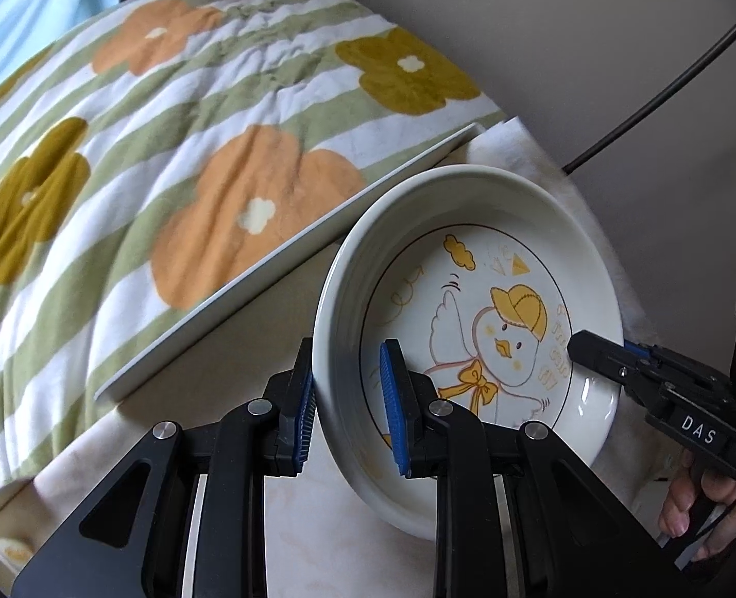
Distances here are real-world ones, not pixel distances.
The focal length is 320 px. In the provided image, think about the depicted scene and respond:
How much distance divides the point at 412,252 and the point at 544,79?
0.632 metres

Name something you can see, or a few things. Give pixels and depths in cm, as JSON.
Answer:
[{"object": "cream deep plate", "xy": [459, 241], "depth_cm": 15.4}, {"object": "green-striped flower blanket", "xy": [171, 169], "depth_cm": 32.2}]

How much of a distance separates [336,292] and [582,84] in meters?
0.667

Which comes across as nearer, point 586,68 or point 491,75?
point 586,68

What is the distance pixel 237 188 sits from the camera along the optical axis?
1.128 feet

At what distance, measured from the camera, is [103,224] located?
0.877 feet

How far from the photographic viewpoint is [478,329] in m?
0.150

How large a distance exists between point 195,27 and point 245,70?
200 mm

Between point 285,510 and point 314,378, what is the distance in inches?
3.49

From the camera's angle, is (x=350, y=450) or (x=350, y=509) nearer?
(x=350, y=450)

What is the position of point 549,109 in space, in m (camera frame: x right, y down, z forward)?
(0.396, -0.387, 0.505)

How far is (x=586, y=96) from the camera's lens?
41.9 centimetres

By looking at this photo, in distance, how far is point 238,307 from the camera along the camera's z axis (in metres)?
0.138

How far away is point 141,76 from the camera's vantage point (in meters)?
0.328

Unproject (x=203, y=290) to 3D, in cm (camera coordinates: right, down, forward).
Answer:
(-17.2, -0.6, 30.2)

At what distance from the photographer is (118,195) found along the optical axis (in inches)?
11.05

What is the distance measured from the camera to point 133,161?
0.971 feet

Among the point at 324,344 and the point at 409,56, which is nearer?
the point at 324,344
